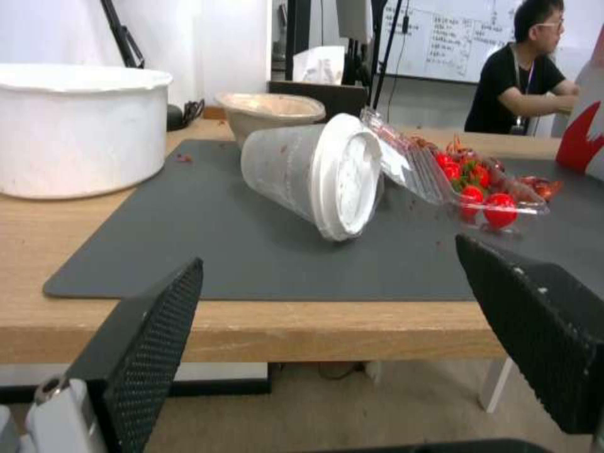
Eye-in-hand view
Note to self: check how much farther the surface at x=560, y=151 is from the camera than the frosted translucent plastic cup seen at x=296, y=172. Tell me briefly. -> 331 mm.
From the camera, how far is the surface at x=114, y=406? Tell me briefly. -> 68 mm or so.
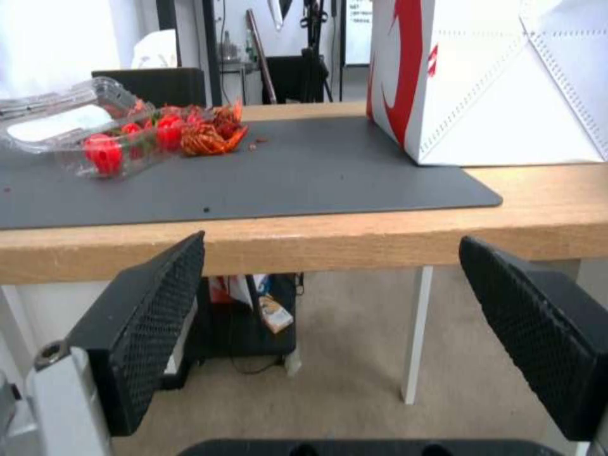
Note to self: check how much farther the surface at x=311, y=333 is from the camera than the bag seen at x=494, y=83. Tell me briefly. -> 1047 mm.
From the camera, how far is the surface at x=340, y=352? Tell me briefly. -> 1256 mm or so.
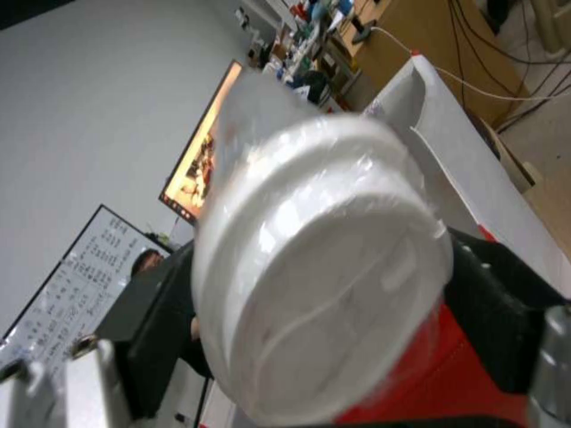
Note to self: check how much farther the surface at x=162, y=31 is from the camera than the surface at x=510, y=129. Tell me briefly. -> 2708 mm.
From the camera, how far is the surface at x=153, y=181? Tell me briefly. -> 3034 mm or so.
